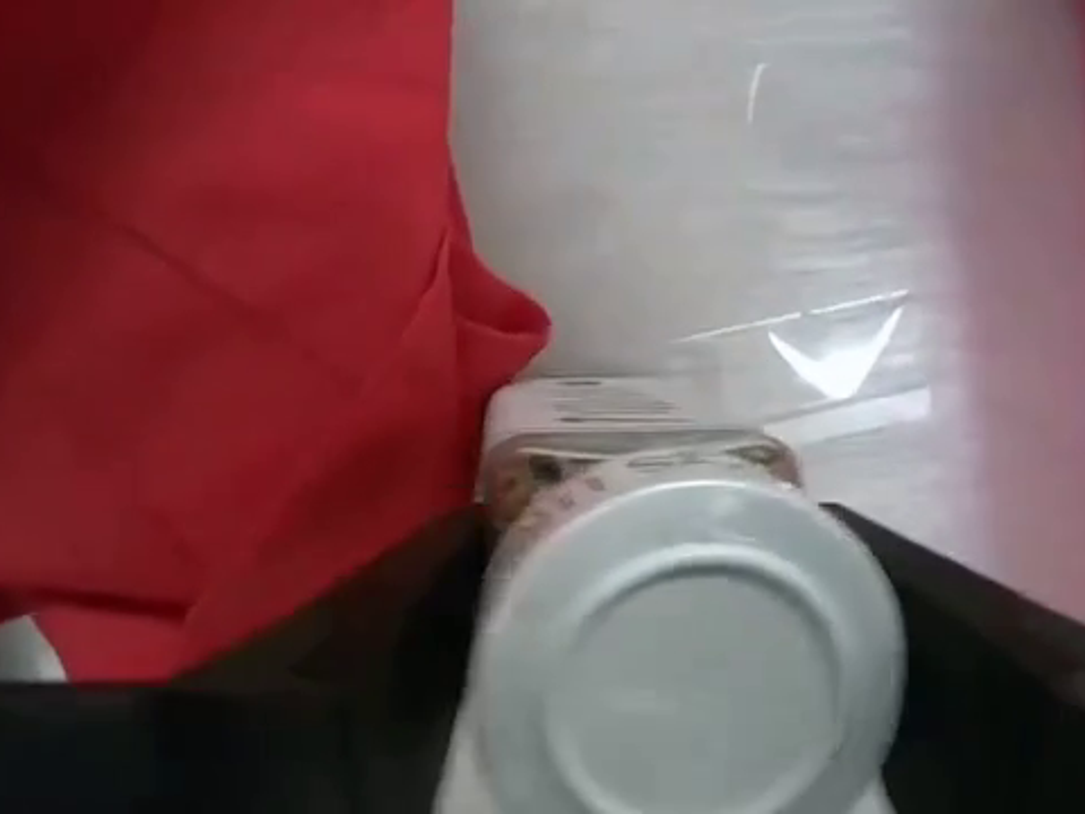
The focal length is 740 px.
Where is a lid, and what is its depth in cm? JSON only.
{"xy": [690, 656], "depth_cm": 7.1}
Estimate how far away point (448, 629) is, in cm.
8.4
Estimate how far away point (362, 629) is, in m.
0.07
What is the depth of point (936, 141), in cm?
17.6
